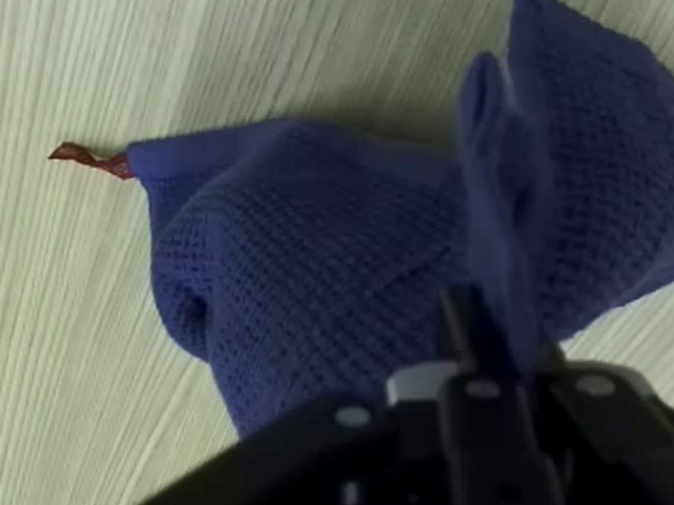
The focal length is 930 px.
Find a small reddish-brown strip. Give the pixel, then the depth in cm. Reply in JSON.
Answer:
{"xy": [88, 159], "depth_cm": 43.7}

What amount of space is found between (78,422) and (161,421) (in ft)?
0.198

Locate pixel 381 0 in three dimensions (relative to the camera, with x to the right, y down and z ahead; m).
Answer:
(0.017, -0.096, 0.354)

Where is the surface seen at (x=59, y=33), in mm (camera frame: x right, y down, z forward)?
(-121, -95, 403)

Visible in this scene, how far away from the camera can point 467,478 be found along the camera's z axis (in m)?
0.099

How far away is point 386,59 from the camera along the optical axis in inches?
14.48

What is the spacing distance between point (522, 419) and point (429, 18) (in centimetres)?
26.4

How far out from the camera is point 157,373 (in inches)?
20.25

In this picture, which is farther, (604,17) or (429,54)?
(429,54)

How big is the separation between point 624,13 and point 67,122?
248 mm

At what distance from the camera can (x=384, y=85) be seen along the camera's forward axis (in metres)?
0.374

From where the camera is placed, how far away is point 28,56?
414 mm

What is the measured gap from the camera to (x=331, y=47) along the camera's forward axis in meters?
0.371

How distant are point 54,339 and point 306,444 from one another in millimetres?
438

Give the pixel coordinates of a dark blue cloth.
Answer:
(321, 272)

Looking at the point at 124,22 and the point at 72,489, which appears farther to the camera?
the point at 72,489

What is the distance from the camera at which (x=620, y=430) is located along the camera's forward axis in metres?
0.115

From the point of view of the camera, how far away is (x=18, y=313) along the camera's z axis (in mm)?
520

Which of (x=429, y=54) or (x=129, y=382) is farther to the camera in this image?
(x=129, y=382)
